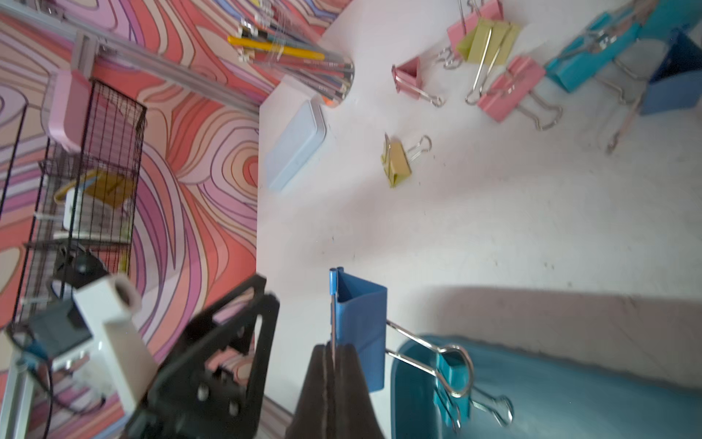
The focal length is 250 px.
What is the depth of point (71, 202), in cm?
37.7
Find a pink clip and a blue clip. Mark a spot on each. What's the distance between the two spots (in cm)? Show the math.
Pink clip: pixel (515, 83), depth: about 23.8 cm
Blue clip: pixel (596, 48), depth: about 19.7 cm
Gap in the image plane: about 3.5 cm
Depth gap = 23.8 - 19.7 = 4.1 cm
Distance = sqrt(gap in the image plane^2 + depth gap^2) = sqrt(3.5^2 + 4.1^2) = 5.4 cm
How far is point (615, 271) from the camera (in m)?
0.187
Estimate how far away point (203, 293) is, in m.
0.609
